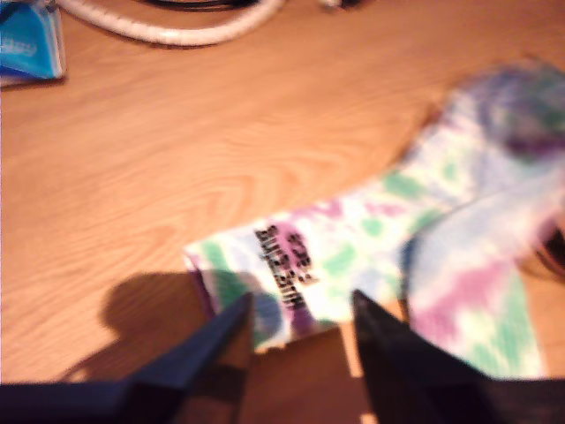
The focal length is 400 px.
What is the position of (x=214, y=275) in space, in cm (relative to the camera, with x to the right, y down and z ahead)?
(-4.1, 3.2, 22.3)

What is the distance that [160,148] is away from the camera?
0.272m

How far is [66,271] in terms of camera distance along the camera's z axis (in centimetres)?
22.5

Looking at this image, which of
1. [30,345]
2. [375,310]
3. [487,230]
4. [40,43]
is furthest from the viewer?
[40,43]

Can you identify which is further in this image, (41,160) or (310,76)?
(310,76)

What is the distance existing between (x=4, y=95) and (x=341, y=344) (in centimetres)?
28.1

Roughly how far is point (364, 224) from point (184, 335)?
12.5 centimetres

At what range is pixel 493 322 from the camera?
0.747ft

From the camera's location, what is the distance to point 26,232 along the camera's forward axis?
0.233m

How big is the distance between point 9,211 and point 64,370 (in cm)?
10.4

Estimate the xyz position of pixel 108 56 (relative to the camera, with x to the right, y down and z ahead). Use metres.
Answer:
(-0.138, -0.123, 0.307)

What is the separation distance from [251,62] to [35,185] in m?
0.179

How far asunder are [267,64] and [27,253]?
21.5 cm

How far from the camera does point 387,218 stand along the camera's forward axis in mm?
254

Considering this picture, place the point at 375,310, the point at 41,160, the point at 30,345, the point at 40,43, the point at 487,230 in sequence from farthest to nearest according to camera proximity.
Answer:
the point at 40,43
the point at 41,160
the point at 487,230
the point at 30,345
the point at 375,310

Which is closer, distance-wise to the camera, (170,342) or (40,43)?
(170,342)

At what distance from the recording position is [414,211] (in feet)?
0.822

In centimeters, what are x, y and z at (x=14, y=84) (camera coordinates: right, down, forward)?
(-19.3, -9.3, 28.2)

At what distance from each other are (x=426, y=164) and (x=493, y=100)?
2.96 inches

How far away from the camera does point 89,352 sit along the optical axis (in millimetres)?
206

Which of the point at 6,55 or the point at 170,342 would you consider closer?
the point at 170,342

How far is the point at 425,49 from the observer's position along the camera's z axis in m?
0.349

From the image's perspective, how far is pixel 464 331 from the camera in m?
0.220
